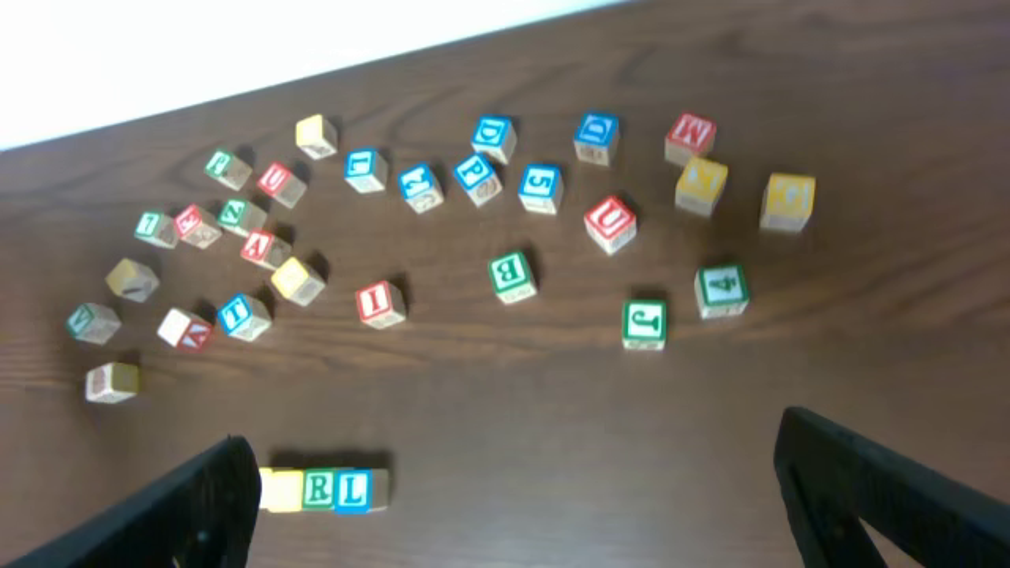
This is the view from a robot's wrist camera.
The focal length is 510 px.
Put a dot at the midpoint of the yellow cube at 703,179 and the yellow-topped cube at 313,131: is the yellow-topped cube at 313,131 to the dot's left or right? left
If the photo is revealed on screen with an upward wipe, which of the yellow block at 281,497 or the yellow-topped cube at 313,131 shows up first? the yellow block
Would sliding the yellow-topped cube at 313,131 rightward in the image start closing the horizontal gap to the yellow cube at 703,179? yes
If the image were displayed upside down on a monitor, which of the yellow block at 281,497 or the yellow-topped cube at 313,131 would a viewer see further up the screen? the yellow block
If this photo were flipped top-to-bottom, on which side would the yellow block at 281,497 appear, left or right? left
